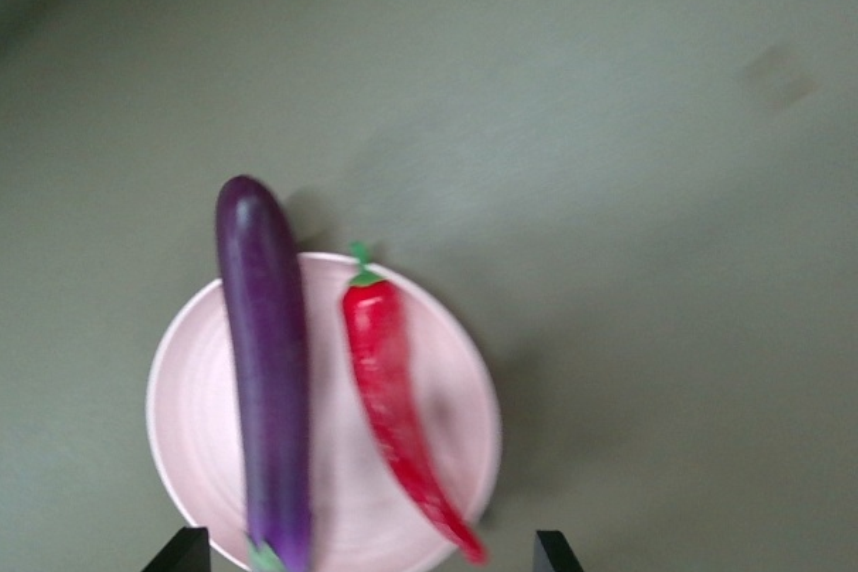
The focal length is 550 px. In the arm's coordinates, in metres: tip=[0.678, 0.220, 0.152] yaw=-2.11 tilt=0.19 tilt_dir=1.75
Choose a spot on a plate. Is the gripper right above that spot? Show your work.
Plate: pixel (374, 542)
Where the gripper would land: (429, 388)
Error right in the image ≈ -0.034 m
Error up in the image ≈ -0.099 m
Image right, in the arm's axes = (cos(yaw), sin(yaw)) = (cos(-2.11), sin(-2.11)) = (-0.513, -0.858)
Image up, in the arm's axes = (-sin(yaw), cos(yaw)) = (0.858, -0.513)
Move = error right · image right + error up · image up = -0.034 · (-0.513, -0.858) + (-0.099) · (0.858, -0.513) = (-0.068, 0.080) m
New position = tip + move = (0.678, 0.220) + (-0.068, 0.080) = (0.610, 0.300) m
Length of the move = √((-0.068)² + 0.080²) = 0.105 m
Lined up (within 0.02 m)? 0.105 ≥ 0.02, so no
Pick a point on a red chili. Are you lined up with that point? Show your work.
Red chili: pixel (371, 305)
Where the gripper would land: (429, 388)
Error right in the image ≈ -0.026 m
Error up in the image ≈ 0.051 m
Image right, in the arm's axes = (cos(yaw), sin(yaw)) = (cos(-2.11), sin(-2.11)) = (-0.513, -0.858)
Image up, in the arm's axes = (-sin(yaw), cos(yaw)) = (0.858, -0.513)
Move = error right · image right + error up · image up = -0.026 · (-0.513, -0.858) + 0.051 · (0.858, -0.513) = (0.057, -0.004) m
New position = tip + move = (0.678, 0.220) + (0.057, -0.004) = (0.735, 0.216) m
Length of the move = √(0.057² + (-0.004)²) = 0.057 m
Lined up (within 0.02 m)? 0.057 ≥ 0.02, so no
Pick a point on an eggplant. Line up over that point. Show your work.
Eggplant: pixel (255, 242)
Where the gripper would land: (429, 388)
Error right in the image ≈ -0.077 m
Error up in the image ≈ 0.083 m
Image right, in the arm's axes = (cos(yaw), sin(yaw)) = (cos(-2.11), sin(-2.11)) = (-0.513, -0.858)
Image up, in the arm's axes = (-sin(yaw), cos(yaw)) = (0.858, -0.513)
Move = error right · image right + error up · image up = -0.077 · (-0.513, -0.858) + 0.083 · (0.858, -0.513) = (0.111, 0.023) m
New position = tip + move = (0.678, 0.220) + (0.111, 0.023) = (0.789, 0.243) m
Length of the move = √(0.111² + 0.023²) = 0.113 m
Lined up before moving (within 0.02 m)? 0.113 ≥ 0.02, so no
